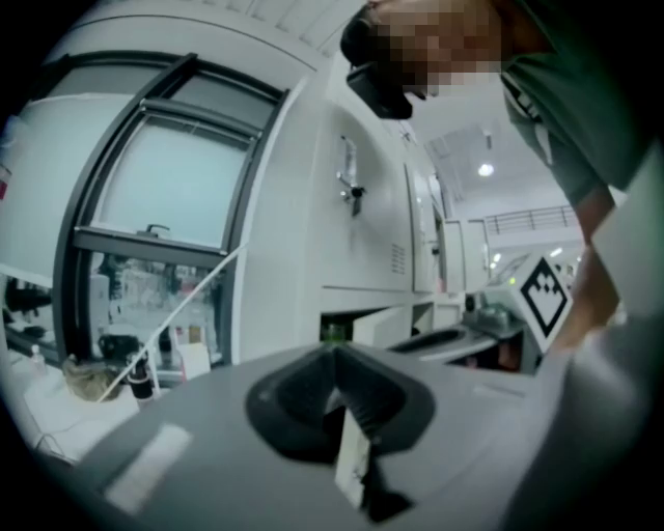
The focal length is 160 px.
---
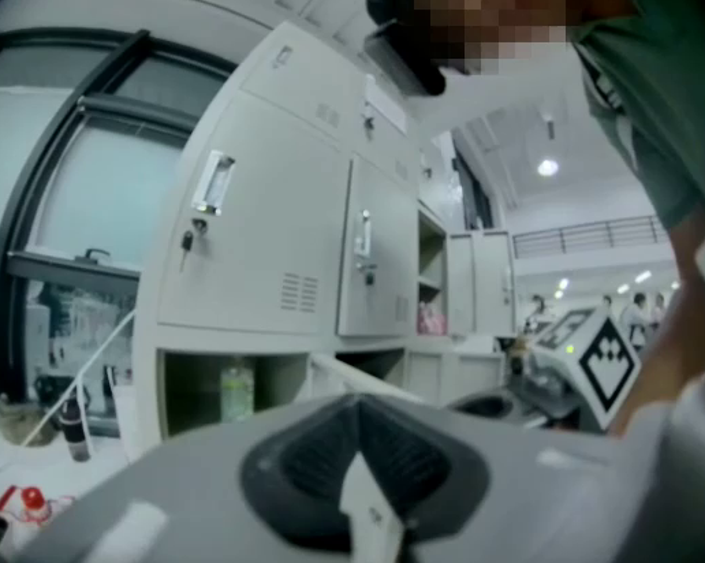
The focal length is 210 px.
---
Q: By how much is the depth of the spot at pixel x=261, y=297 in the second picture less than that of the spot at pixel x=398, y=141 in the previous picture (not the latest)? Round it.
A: 14 cm
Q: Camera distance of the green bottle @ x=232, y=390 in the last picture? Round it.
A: 34 cm
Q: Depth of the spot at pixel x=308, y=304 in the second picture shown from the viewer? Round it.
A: 35 cm
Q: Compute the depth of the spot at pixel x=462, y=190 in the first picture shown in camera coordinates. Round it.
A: 480 cm
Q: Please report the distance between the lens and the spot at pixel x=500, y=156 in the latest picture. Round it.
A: 393 cm
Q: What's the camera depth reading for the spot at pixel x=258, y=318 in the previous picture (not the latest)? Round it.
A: 18 cm
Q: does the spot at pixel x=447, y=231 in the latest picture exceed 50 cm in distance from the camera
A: yes
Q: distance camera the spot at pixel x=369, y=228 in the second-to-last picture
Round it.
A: 26 cm
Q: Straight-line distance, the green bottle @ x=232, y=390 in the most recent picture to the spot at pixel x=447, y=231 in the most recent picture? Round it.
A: 88 cm
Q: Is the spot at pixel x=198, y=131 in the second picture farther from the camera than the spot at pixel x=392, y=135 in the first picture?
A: no
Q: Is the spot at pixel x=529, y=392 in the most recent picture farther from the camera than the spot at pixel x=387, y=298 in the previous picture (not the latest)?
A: no
